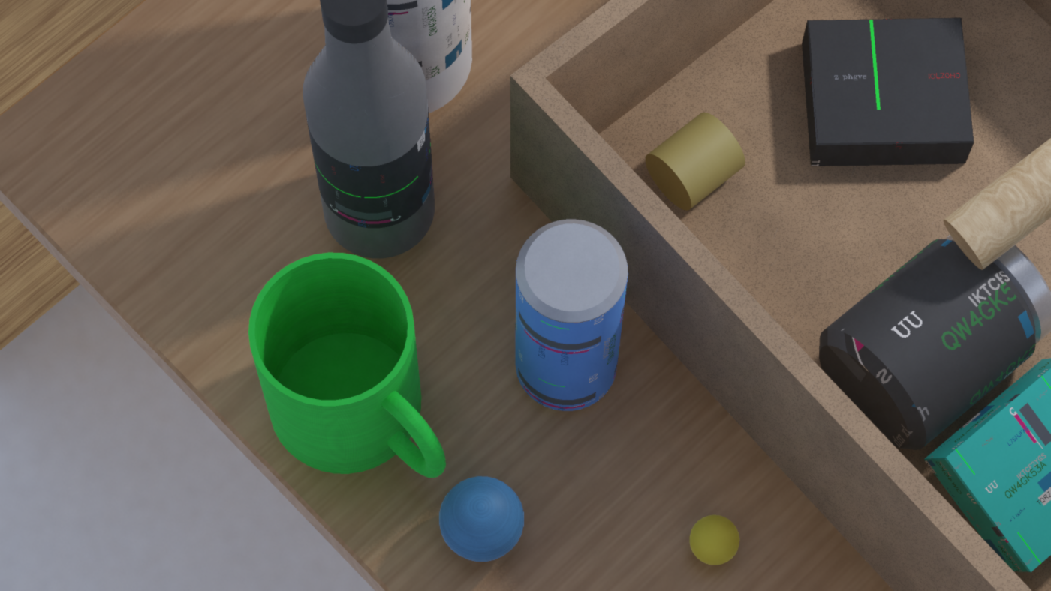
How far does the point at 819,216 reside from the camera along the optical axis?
128.9cm

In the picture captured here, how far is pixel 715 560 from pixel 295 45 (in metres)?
0.373

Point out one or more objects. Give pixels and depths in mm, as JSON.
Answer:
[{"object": "ball", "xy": [714, 540], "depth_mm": 1198}, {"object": "can", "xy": [569, 313], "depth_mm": 1127}]

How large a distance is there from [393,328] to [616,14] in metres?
0.195

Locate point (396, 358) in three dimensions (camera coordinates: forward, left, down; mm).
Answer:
(1256, 67, 33)

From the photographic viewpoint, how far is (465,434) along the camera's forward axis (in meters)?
1.244

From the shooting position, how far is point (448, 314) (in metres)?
1.270

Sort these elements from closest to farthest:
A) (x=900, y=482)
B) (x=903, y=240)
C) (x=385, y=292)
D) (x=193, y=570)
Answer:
(x=900, y=482), (x=385, y=292), (x=903, y=240), (x=193, y=570)

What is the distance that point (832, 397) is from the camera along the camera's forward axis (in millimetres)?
1126

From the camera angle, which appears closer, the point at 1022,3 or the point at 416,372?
the point at 416,372

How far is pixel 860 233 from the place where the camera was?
128.5 cm

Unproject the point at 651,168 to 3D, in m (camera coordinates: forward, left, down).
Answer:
(1.283, -0.067, -0.068)

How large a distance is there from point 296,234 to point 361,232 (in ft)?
0.167

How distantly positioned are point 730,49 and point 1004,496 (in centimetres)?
29.9

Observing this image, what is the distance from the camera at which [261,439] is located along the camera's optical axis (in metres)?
1.243

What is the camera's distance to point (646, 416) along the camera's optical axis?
1249mm

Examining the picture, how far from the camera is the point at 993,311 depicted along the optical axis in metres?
1.189

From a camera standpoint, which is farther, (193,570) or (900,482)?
(193,570)
